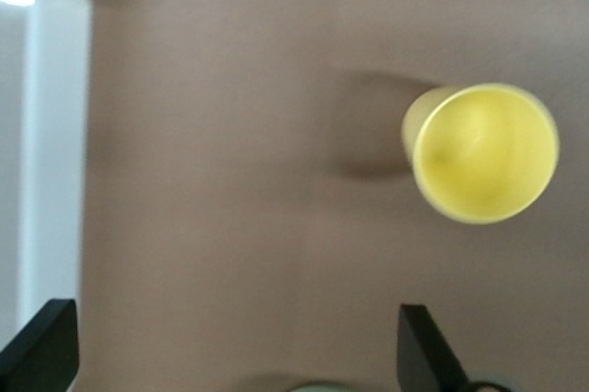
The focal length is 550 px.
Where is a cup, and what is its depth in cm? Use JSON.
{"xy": [480, 142], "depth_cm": 37.0}
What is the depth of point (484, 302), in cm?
39.8
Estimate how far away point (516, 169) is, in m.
0.330
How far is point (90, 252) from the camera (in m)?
0.399
